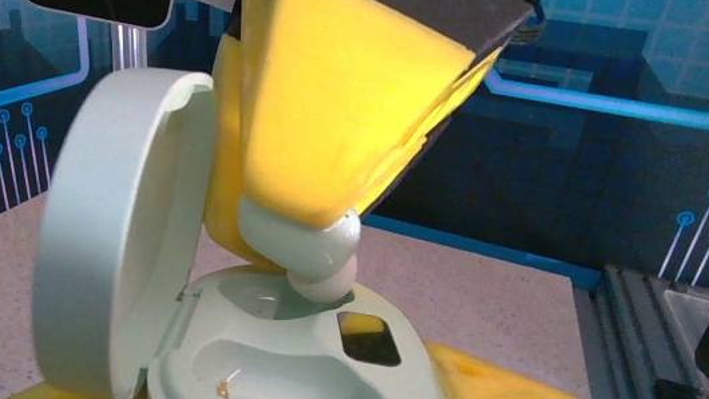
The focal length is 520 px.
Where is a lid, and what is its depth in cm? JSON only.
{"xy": [126, 193], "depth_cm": 5.2}
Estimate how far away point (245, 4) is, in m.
0.11
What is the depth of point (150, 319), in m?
0.07
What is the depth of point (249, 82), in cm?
8.6
